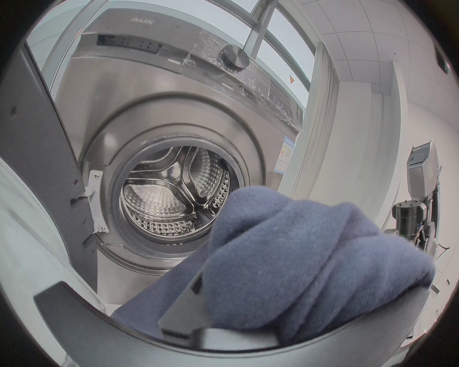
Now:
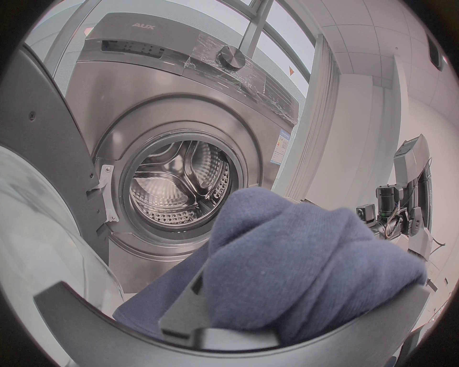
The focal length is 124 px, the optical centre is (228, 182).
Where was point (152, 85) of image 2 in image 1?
[147, 83]
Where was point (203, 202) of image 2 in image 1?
[201, 212]
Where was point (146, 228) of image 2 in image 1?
[139, 240]
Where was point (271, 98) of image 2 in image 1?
[275, 103]
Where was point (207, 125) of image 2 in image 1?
[207, 129]
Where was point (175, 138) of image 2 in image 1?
[171, 142]
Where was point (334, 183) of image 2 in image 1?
[335, 192]
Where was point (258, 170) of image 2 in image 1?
[260, 179]
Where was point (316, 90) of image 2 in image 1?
[316, 99]
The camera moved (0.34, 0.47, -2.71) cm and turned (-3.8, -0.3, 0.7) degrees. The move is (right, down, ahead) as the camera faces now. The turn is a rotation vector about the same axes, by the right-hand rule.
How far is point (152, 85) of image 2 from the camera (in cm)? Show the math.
Same point in image 1: (147, 83)
Lens distortion: too large to triangulate
Depth ≈ 15.3 cm
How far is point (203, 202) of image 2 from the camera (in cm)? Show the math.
Same point in image 1: (201, 212)
Lens distortion: small
Without the rotation = (201, 212) rotated by (3.8, 0.3, -0.7) degrees = (202, 204)
Disparity in y = 204 − 202 = 2 px, too small to triangulate
Depth ≈ 62.2 cm
